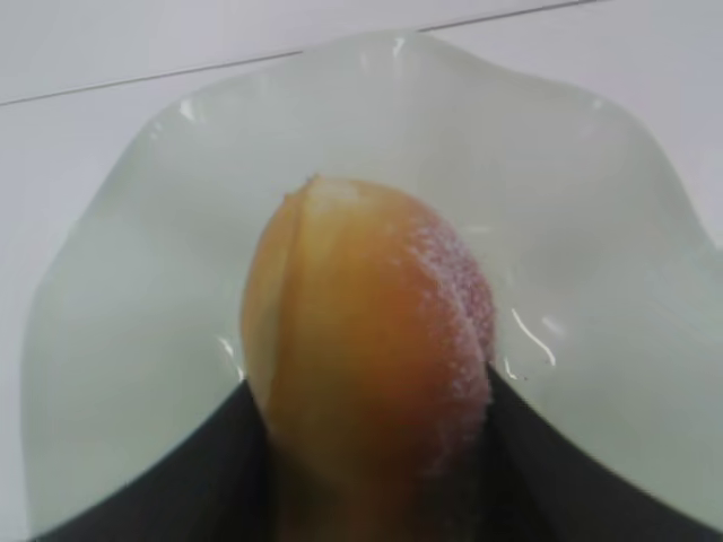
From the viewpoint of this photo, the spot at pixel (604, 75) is 20.8 centimetres away.
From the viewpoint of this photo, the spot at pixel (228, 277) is 20.7 centimetres away.
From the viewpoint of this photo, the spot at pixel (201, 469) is 7.7 centimetres away.
